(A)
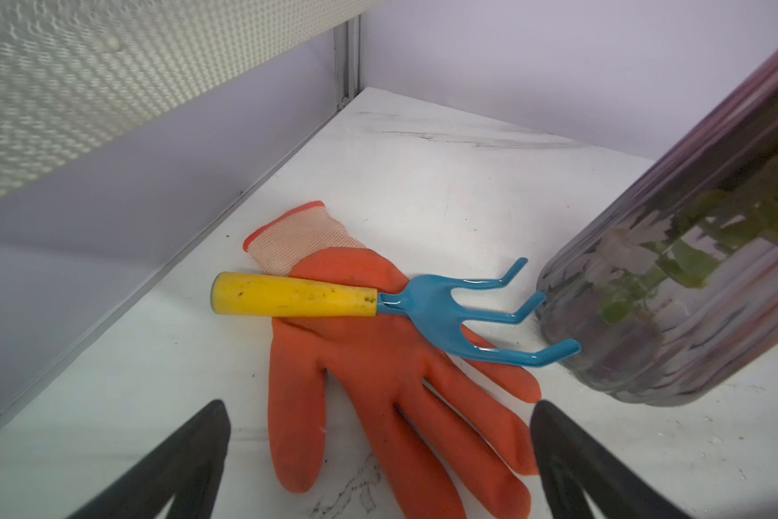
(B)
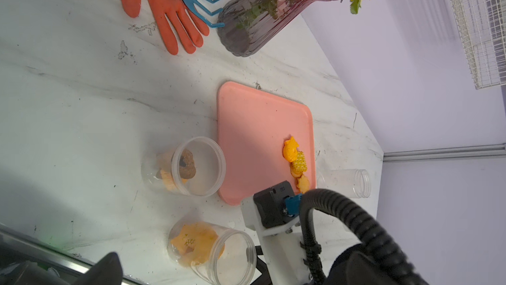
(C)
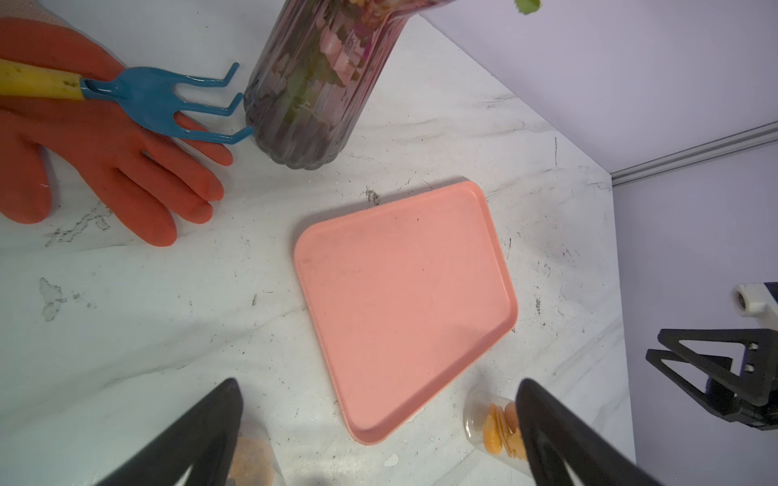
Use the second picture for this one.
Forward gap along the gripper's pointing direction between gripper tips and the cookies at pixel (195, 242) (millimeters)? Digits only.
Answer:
147
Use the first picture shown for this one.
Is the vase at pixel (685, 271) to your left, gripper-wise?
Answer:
no
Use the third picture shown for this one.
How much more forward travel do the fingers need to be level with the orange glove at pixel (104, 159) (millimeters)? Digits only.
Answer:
141
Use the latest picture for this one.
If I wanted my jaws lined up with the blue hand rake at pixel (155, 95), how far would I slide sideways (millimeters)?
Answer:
188 left
